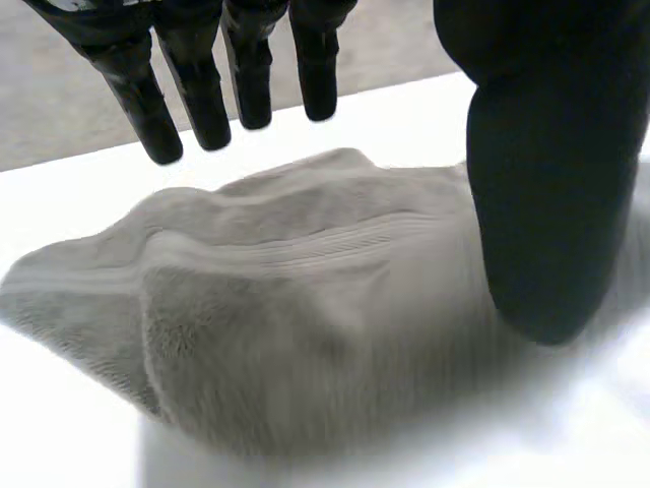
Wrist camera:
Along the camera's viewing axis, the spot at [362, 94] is 82.9 cm out.
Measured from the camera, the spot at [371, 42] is 79.7 cm away.
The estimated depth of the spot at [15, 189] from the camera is 58.3 cm.
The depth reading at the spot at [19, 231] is 49.2 cm.
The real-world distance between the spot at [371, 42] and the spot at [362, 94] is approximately 9.9 cm.
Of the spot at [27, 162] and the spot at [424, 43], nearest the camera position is the spot at [27, 162].
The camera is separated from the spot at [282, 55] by 74.3 cm.
